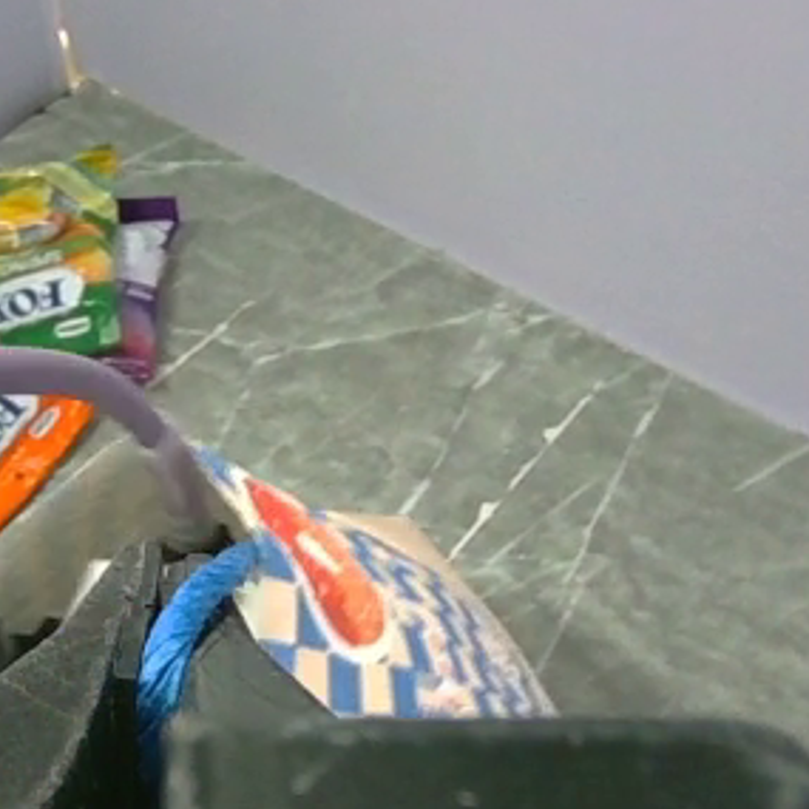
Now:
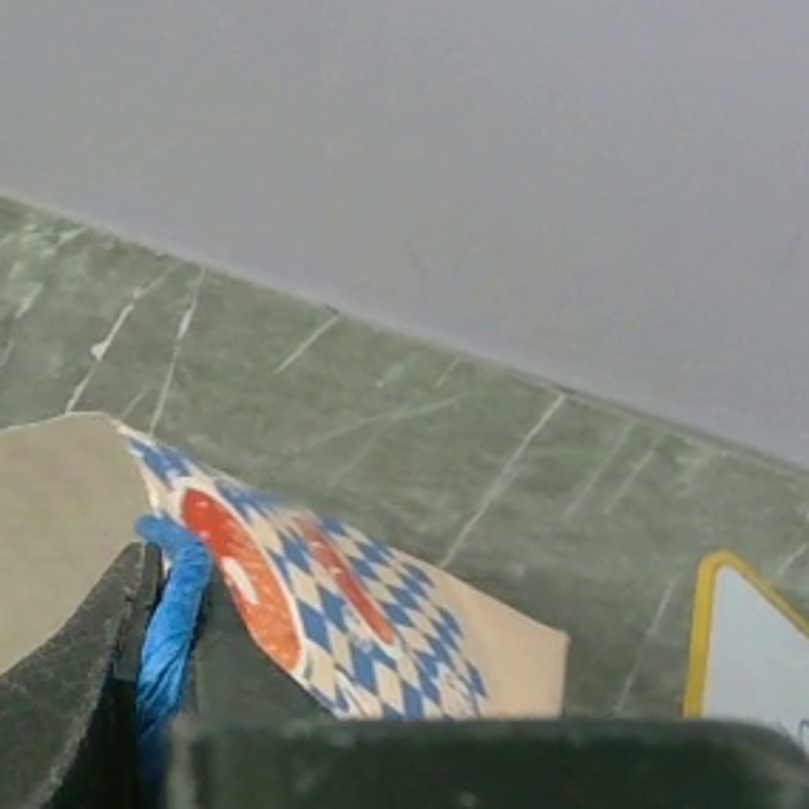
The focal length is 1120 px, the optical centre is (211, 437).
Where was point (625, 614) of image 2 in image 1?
out of view
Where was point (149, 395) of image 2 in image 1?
[595, 488]
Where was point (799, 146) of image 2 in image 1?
out of view
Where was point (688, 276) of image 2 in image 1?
out of view
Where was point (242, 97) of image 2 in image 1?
[757, 206]
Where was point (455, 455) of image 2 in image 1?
out of view
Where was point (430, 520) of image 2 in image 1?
out of view
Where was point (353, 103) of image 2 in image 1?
out of view
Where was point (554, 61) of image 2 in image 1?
out of view
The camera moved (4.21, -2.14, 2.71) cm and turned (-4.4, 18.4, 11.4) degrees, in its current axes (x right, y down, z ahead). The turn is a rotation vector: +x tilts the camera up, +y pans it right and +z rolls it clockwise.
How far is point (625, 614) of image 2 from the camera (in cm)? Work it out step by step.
Match in image 1: out of view, so can't triangulate
Depth by eye ≈ 61.6 cm
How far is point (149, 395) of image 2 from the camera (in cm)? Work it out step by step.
Match in image 1: (595, 488)
Lens distortion: small
Corrected for the turn = (595, 488) rotated by (4.4, -18.4, -11.4) degrees = (218, 363)
Disparity in x = 218 - 149 = 69 px
Pixels from centre = 218 - 211 = 7 px
Depth = (focal length · move right - pixels from centre · move ahead) / disparity = (1120 · 4.21 - 7 · 2.71) / 69 = (4715.2 - 18.97) / 69 = 4696.23 / 69 = 68.1 cm
